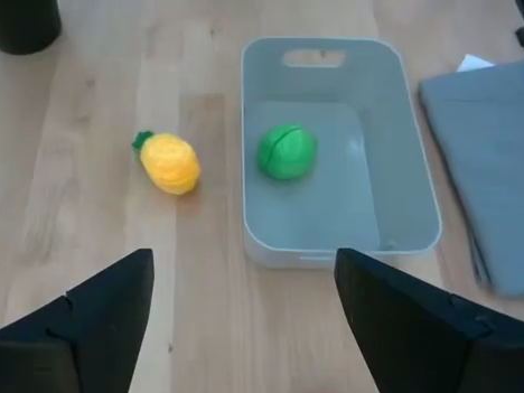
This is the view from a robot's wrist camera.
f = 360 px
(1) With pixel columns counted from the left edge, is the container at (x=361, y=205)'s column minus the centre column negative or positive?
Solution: positive
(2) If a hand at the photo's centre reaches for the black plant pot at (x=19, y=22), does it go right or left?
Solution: left
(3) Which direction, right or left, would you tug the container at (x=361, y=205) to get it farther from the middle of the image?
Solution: right
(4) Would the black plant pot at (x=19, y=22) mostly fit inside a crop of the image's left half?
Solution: yes
